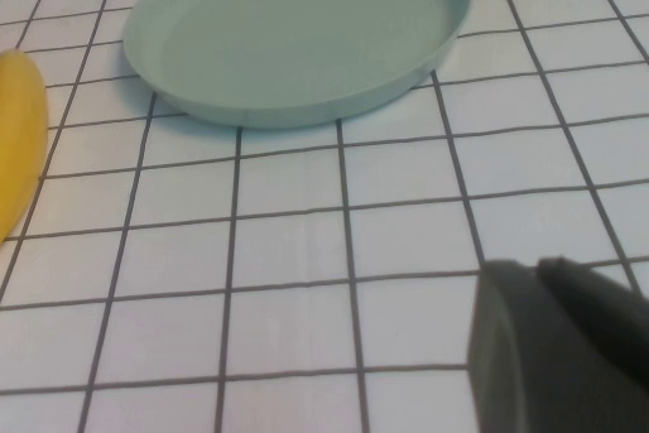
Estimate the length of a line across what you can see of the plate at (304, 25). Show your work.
Real span ~ 20.6 cm
Opposite edges: (126, 53), (470, 0)
Span in the image = sqrt((470 - 126)**2 + (53 - 0)**2) = 348 px
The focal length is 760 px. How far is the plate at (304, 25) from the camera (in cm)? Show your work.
Distance from the camera = focal length * real span / span in the image = 760 * 20.6 / 348 = 45.0 cm
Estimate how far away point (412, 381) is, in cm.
28.0
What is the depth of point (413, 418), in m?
0.269
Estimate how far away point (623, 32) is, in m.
0.424
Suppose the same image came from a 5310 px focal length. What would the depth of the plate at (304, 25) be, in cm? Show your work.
Distance from the camera = focal length * real span / span in the image = 5310 * 20.6 / 348 = 314.3 cm
